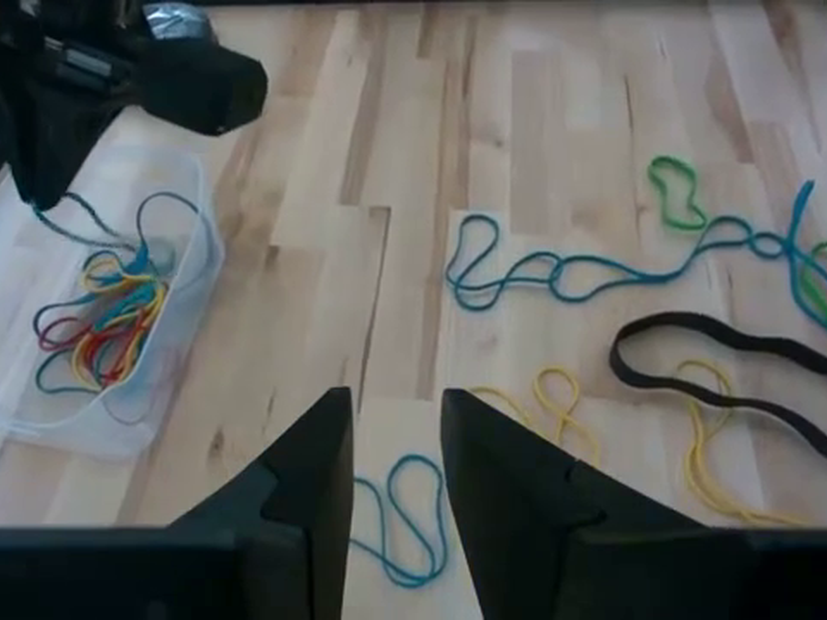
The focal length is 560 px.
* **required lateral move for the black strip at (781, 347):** right
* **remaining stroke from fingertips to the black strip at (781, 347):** 20 cm
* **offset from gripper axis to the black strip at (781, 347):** right 25 cm; down 7 cm
